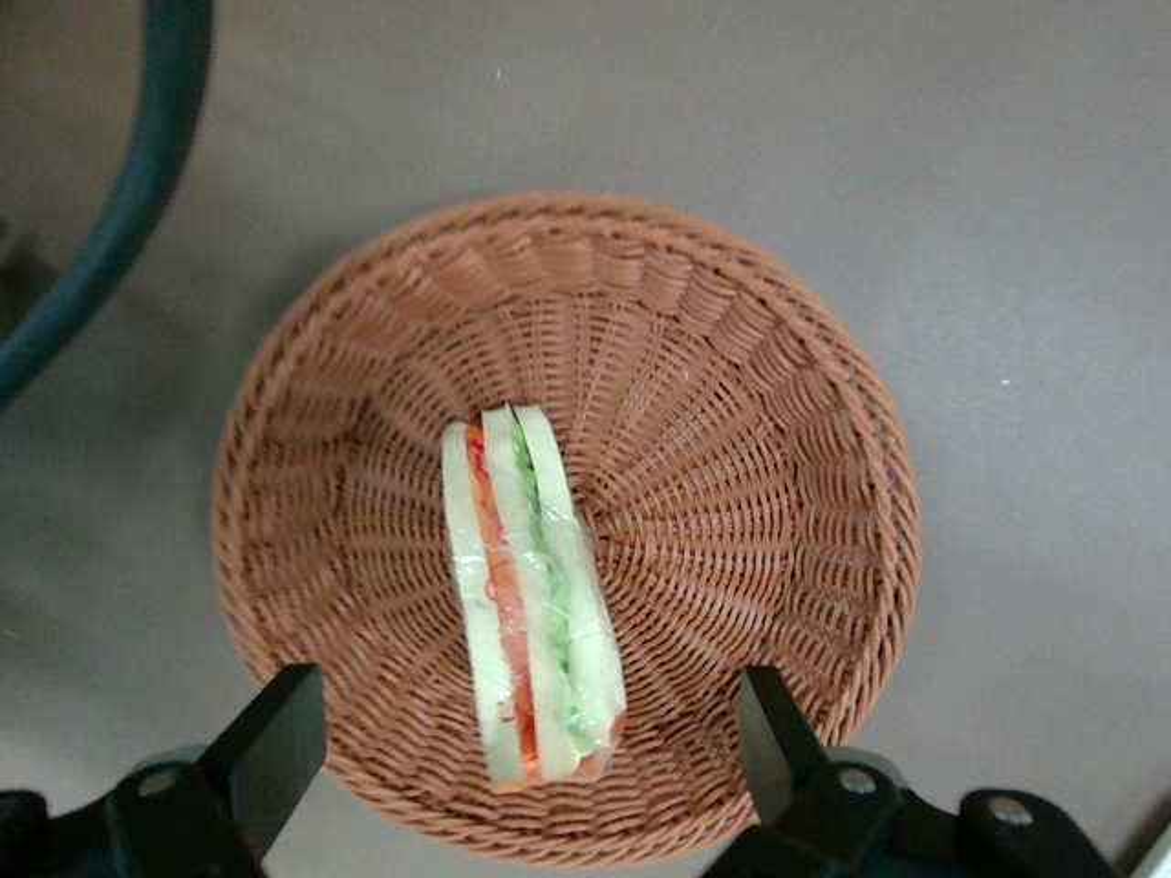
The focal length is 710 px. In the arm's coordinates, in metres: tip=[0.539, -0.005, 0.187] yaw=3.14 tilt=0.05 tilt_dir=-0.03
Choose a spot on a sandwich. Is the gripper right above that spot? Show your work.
Sandwich: pixel (527, 604)
Spot straight below the gripper: (574, 533)
Gap right in the picture: about -0.015 m
Gap up in the picture: about -0.020 m
Picture right, in the arm's axes = (cos(yaw), sin(yaw)) = (cos(3.14), sin(3.14)) = (-1.000, 0.002)
Picture up, in the arm's axes = (-sin(yaw), cos(yaw)) = (-0.002, -1.000)
Move = gap right * picture right + gap up * picture up = -0.015 * (-1.000, 0.002) + (-0.020) * (-0.002, -1.000) = (0.015, 0.020) m
New position = tip + move = (0.539, -0.005) + (0.015, 0.020) = (0.554, 0.015) m
Distance to move = sqrt(0.015^2 + 0.020^2) = 0.025 m
Lined up (within 0.02 m)? 0.025 >= 0.02, so no
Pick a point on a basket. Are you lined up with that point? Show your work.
Basket: pixel (769, 458)
Spot straight below the gripper: (574, 533)
Gap right in the picture: about 0.085 m
Gap up in the picture: about 0.021 m
Picture right, in the arm's axes = (cos(yaw), sin(yaw)) = (cos(3.14), sin(3.14)) = (-1.000, 0.002)
Picture up, in the arm's axes = (-sin(yaw), cos(yaw)) = (-0.002, -1.000)
Move = gap right * picture right + gap up * picture up = 0.085 * (-1.000, 0.002) + 0.021 * (-0.002, -1.000) = (-0.085, -0.021) m
New position = tip + move = (0.539, -0.005) + (-0.085, -0.021) = (0.454, -0.026) m
Distance to move = sqrt((-0.085)^2 + (-0.021)^2) = 0.088 m
Lined up (within 0.02 m)? 0.088 >= 0.02, so no
